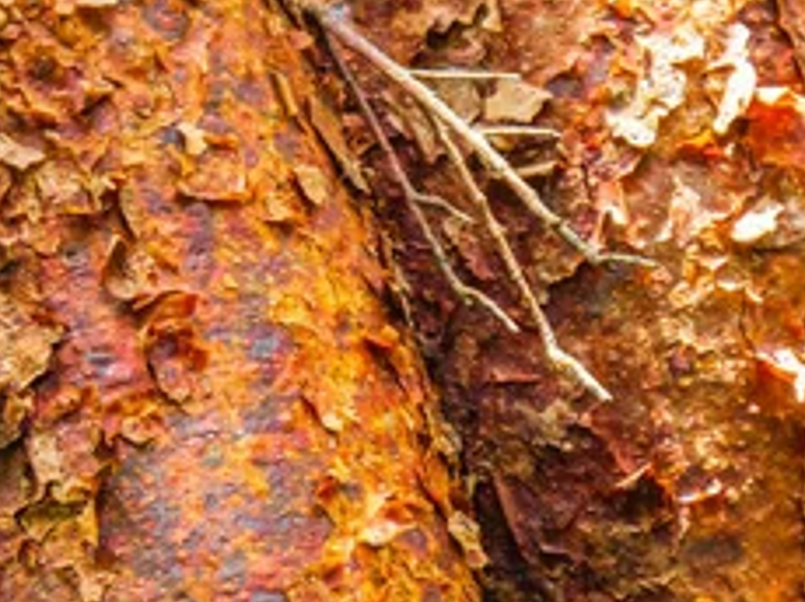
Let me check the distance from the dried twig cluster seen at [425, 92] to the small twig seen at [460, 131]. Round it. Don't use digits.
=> Two centimetres
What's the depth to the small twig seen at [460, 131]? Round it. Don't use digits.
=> One hundred twenty-six centimetres
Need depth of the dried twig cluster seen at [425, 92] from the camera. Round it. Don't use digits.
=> One hundred twenty-six centimetres
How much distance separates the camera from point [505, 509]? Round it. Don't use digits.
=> One hundred twenty-nine centimetres
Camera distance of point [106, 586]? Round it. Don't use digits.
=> One hundred thirteen centimetres
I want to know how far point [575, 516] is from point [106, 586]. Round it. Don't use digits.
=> Twenty-three centimetres
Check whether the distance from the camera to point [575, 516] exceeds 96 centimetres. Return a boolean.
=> True
